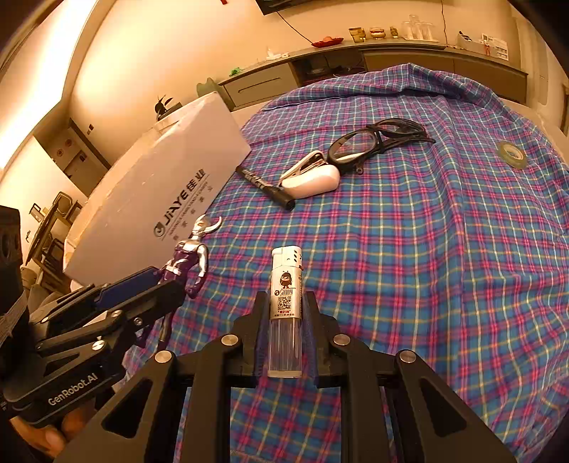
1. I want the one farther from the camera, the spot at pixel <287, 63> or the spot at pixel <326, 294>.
The spot at pixel <287, 63>.
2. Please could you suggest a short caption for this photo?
Robot gripper over a plaid-covered table
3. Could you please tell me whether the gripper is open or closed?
Partly open
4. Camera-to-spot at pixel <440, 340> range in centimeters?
10.3 cm.
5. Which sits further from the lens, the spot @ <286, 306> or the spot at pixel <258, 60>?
The spot at pixel <258, 60>.
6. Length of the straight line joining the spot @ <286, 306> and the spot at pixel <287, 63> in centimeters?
166.4 cm.
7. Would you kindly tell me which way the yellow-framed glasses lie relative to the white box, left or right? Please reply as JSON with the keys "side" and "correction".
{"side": "right", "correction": "The glasses have black frames, not yellow ones."}
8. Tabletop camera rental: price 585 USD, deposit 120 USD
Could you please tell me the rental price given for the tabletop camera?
585 USD
